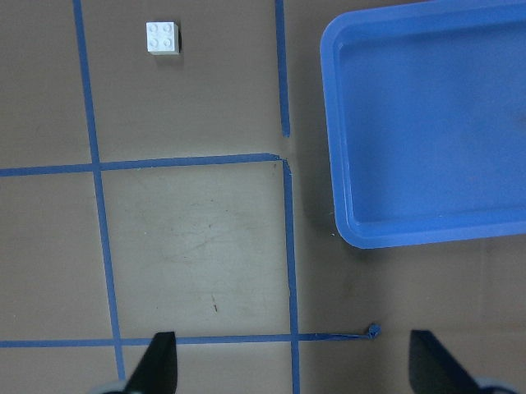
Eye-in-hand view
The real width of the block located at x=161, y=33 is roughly 0.037 m.
